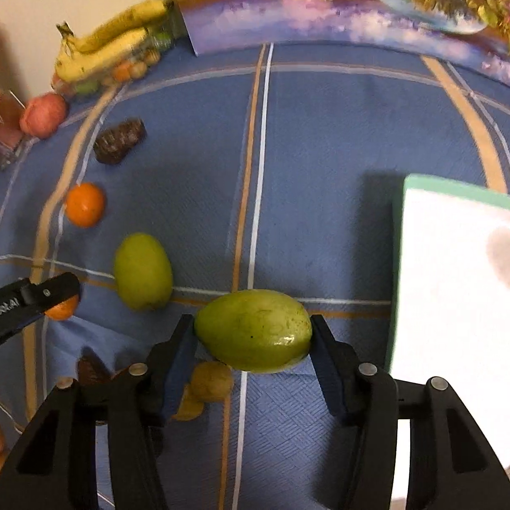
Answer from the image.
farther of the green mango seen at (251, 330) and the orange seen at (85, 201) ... orange
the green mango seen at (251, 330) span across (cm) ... 3.5
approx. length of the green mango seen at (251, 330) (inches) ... 1.9
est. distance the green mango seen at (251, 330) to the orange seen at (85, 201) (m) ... 0.171
